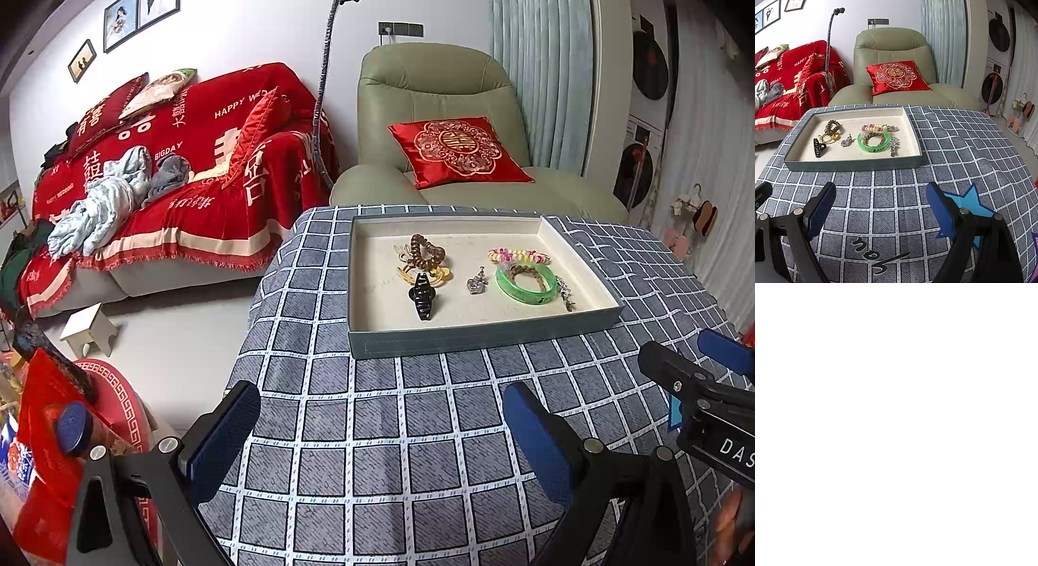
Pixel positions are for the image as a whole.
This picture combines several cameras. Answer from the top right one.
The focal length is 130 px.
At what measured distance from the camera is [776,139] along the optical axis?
35.35 inches

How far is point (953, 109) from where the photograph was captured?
0.485 meters

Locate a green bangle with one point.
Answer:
[873,142]

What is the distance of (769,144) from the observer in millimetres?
1042

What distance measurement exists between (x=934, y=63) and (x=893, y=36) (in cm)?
49.8

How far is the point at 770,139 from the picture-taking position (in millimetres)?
864

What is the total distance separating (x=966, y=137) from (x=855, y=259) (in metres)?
0.382

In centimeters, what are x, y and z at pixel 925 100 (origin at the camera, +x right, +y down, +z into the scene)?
(17.2, -24.1, 74.9)

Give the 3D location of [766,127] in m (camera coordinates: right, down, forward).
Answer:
(-1.096, -0.142, 0.734)

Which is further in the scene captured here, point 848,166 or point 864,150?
point 864,150

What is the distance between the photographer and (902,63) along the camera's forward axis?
984 mm

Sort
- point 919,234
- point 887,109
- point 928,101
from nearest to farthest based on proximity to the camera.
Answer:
point 919,234 < point 887,109 < point 928,101

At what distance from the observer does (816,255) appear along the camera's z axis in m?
0.115

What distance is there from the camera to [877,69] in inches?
36.74

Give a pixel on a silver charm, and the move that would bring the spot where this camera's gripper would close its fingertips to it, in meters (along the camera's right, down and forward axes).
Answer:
(846,141), offset (-0.103, -0.043, 0.172)

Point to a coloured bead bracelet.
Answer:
[874,127]

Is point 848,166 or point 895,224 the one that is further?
point 848,166

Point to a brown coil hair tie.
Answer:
(833,127)

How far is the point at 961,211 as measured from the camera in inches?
2.65

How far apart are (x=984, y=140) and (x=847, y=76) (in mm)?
1559

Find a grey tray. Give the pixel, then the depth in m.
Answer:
(851, 165), 0.233 m

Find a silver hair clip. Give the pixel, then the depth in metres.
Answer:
(894, 144), 0.297 metres

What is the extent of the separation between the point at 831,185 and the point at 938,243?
174mm
